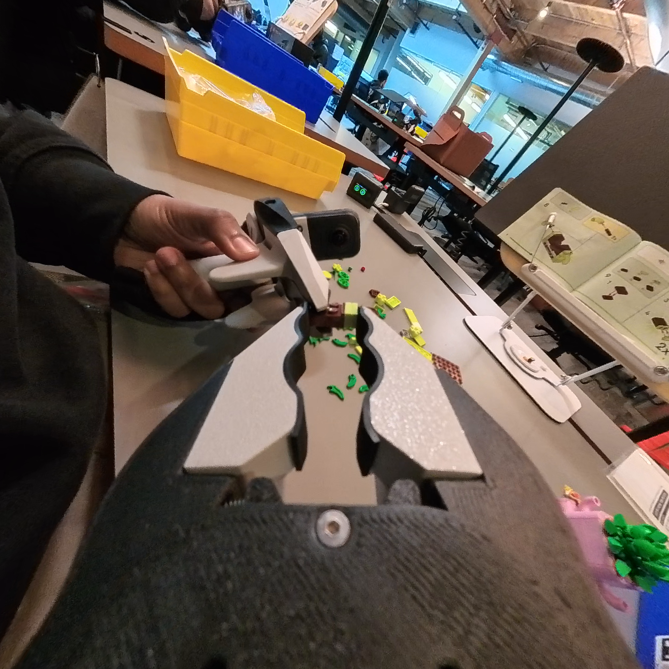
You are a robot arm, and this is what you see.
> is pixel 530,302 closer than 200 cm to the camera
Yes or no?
No
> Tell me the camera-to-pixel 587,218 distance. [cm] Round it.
41 cm
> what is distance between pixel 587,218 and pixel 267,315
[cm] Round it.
49 cm
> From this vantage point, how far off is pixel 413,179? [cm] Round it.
251 cm
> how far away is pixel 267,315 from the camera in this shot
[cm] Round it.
18 cm
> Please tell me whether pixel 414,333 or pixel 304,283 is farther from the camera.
Pixel 414,333
